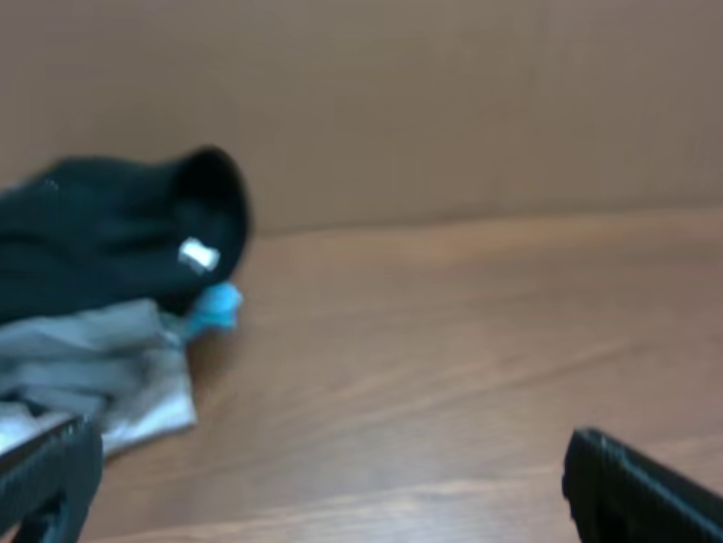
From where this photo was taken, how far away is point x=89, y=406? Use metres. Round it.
Around 0.35 metres.
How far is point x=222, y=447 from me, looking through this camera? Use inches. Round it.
Around 17 inches.
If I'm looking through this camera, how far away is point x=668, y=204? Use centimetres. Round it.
Around 82 centimetres.
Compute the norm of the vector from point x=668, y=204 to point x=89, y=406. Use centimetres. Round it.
Around 87 centimetres.
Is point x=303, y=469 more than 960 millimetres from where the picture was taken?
Nope.
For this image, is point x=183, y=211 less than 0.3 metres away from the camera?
Nope.
